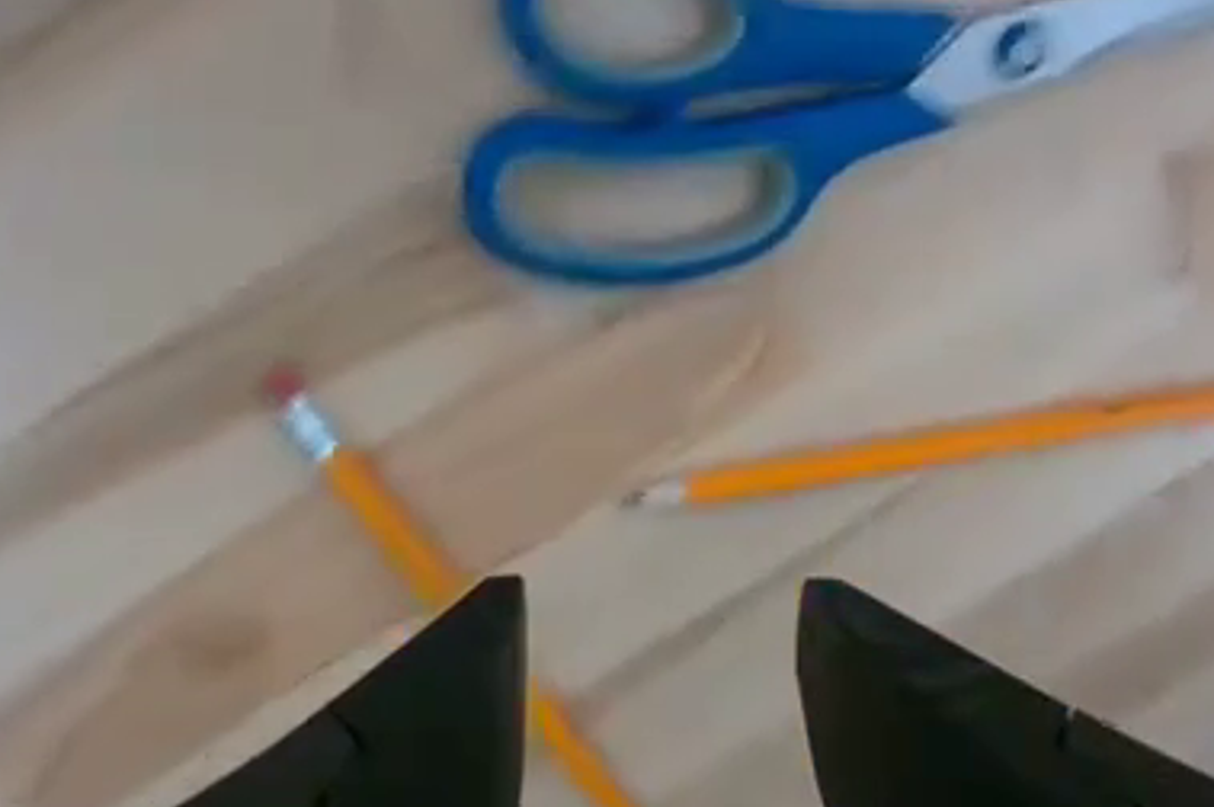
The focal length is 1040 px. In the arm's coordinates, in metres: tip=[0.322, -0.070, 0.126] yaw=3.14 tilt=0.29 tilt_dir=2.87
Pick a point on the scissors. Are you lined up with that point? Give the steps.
Scissors: at (824, 94)
Where the gripper would land: (494, 356)
Offset right in the picture ≈ 0.054 m
Offset up in the picture ≈ 0.045 m
Picture right, in the arm's axes = (cos(yaw), sin(yaw)) = (cos(3.14), sin(3.14)) = (-1.000, 0.002)
Picture up, in the arm's axes = (-sin(yaw), cos(yaw)) = (-0.002, -1.000)
Move = offset right · picture right + offset up · picture up = 0.054 · (-1.000, 0.002) + 0.045 · (-0.002, -1.000) = (-0.054, -0.045) m
Target = tip + move = (0.322, -0.070) + (-0.054, -0.045) = (0.268, -0.115) m
Length of the move = √((-0.054)² + (-0.045)²) = 0.070 m
Lined up (within 0.02 m)? 0.070 ≥ 0.02, so no
